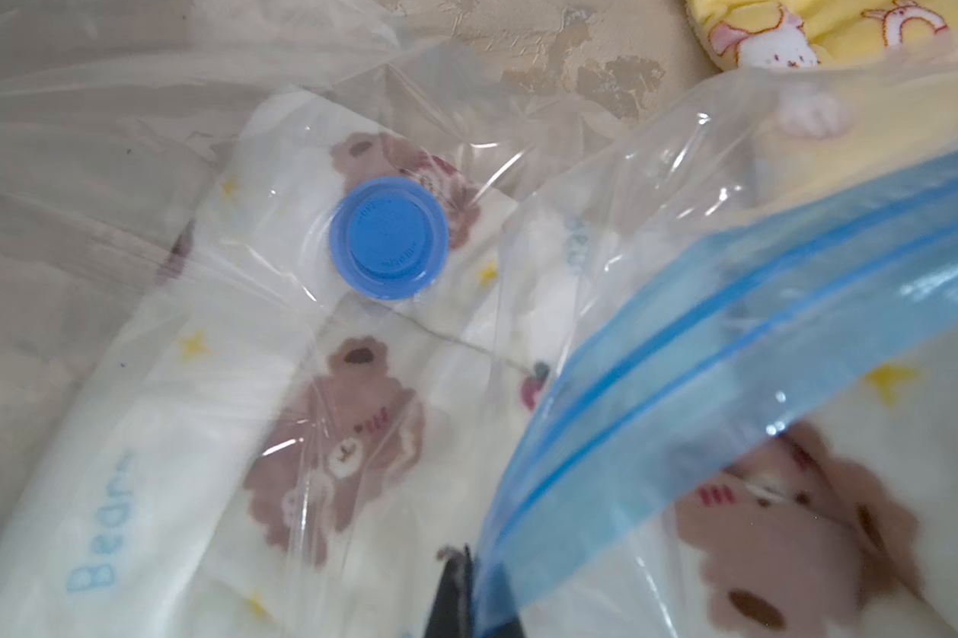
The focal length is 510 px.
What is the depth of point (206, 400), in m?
0.215
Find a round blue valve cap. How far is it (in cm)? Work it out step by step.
Position in the image: (390, 226)
Edge pixels: (347, 281), (432, 195)
Size in the image = √((432 - 347)² + (281 - 195)²) = 121 px
Actual size ≈ 5.4 cm
Depth = focal length · actual size / size in the image = 510 · 5.4 / 121 = 22.8 cm
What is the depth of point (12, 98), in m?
0.258
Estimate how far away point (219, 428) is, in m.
0.212
